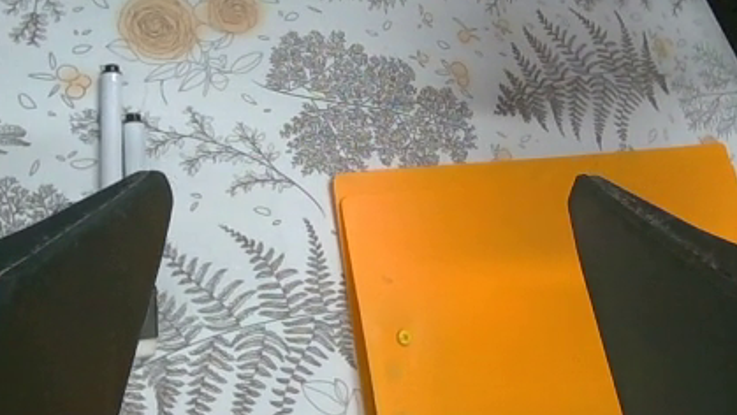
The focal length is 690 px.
**Suppose the picture is rotated 180 degrees. Which side of the gripper would the orange folder at [491, 408] then be on, right or left?**
Left.

**To push the orange folder at [491, 408] toward the gripper, which side of it should your hand go on, right or left, as seen from the camera?**
Right.

